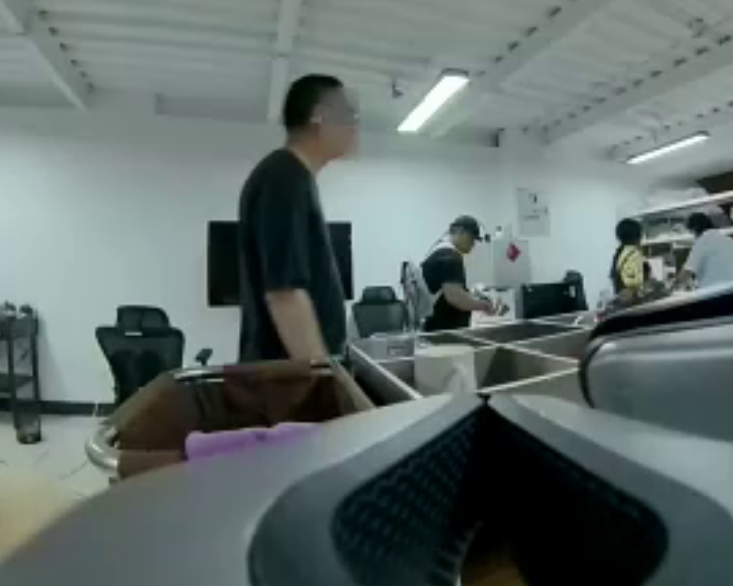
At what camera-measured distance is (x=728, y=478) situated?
0.06 m

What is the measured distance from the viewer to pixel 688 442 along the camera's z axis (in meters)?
0.07

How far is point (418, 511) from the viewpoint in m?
0.09

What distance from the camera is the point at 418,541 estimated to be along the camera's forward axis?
93mm

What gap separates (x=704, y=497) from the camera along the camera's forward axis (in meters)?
0.05

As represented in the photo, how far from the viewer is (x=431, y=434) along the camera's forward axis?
93mm

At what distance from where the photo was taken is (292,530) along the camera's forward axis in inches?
2.66

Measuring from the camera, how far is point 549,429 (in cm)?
8.8
